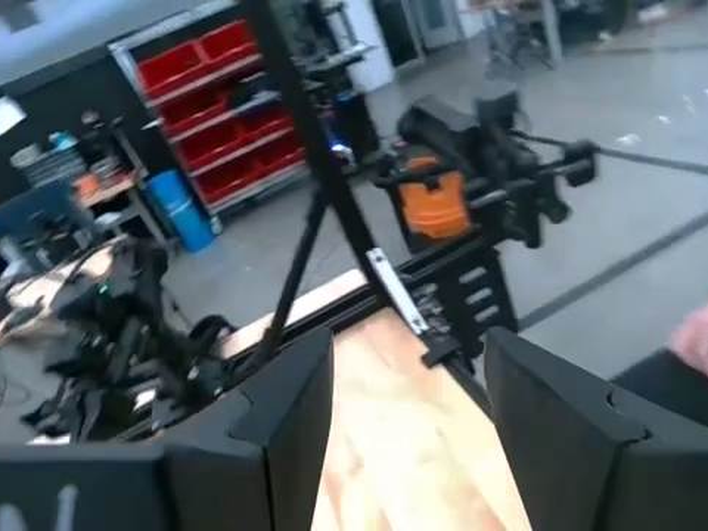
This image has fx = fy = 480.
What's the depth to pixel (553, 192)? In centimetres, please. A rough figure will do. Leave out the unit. 65
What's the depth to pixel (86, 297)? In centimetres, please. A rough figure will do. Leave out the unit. 60
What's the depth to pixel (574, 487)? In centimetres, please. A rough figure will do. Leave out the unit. 7
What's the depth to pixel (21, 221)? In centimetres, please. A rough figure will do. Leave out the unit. 289
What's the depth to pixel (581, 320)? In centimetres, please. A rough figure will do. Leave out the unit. 197
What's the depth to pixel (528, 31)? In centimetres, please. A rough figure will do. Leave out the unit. 470
